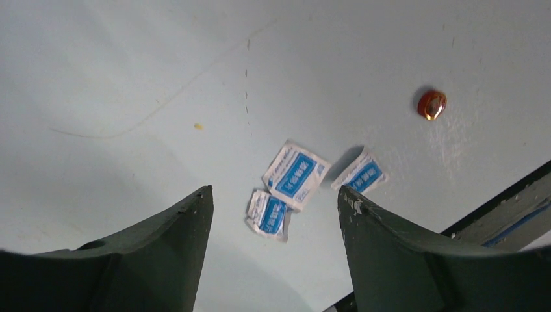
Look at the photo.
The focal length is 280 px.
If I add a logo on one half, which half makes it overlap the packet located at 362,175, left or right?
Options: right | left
right
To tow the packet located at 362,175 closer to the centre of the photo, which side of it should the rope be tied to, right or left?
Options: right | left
left
